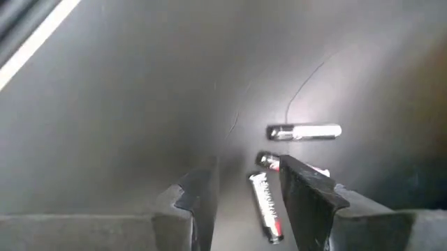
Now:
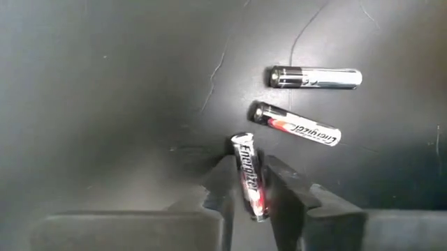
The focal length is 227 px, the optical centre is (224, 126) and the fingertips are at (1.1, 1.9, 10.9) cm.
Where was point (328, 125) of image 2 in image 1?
[318, 167]
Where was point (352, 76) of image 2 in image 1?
[333, 128]
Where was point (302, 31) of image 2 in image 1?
[292, 98]
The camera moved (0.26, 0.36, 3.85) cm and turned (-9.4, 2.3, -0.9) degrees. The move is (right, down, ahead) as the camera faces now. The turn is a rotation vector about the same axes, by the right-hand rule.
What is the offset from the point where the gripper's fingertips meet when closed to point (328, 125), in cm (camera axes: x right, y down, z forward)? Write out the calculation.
Same point in image 1: (318, 167)
Lens distortion: small
With the camera's turn undone = (318, 167) rotated by (9.4, -2.3, 0.9) degrees = (306, 130)
Parallax in x = 306 - 328 = -22 px
Pixels from centre = 306 - 224 = 82 px
Depth = (focal length · move right - pixels from centre · move ahead) / parallax = (227 · 0.26 - 82 · 3.85) / (-22) = (59.02 - 315.7) / (-22) = -256.68 / (-22) = 11.7 cm
Right of the camera = (x - centre x) · depth / focal length = (328 - 224) · 11.7 / 227 = 5.4 cm
Down from the camera = (y - centre y) · depth / focal length = (125 - 126) · 11.7 / 227 = -0.1 cm
Offset = (right, down, depth) - fingertips = (5.4, -0.1, 11.7) - (1.1, 1.9, 10.9) = (4.3, -2.0, 0.8) cm
Between the fingers? maybe
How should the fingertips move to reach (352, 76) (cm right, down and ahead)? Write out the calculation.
Same point in image 1: (333, 128)
Lens distortion: small
With the camera's turn undone = (333, 128) rotated by (9.4, -2.3, 0.9) degrees = (323, 92)
Parallax in x = 323 - 352 = -29 px
Pixels from centre = 323 - 224 = 99 px
Depth = (focal length · move right - pixels from centre · move ahead) / parallax = (227 · 0.26 - 99 · 3.85) / (-29) = (59.02 - 381.15) / (-29) = -322.13 / (-29) = 11.1 cm
Right of the camera = (x - centre x) · depth / focal length = (352 - 224) · 11.1 / 227 = 6.3 cm
Down from the camera = (y - centre y) · depth / focal length = (76 - 126) · 11.1 / 227 = -2.4 cm
Offset = (right, down, depth) - fingertips = (6.3, -2.4, 11.1) - (1.1, 1.9, 10.9) = (5.2, -4.3, 0.2) cm
Between the fingers? no
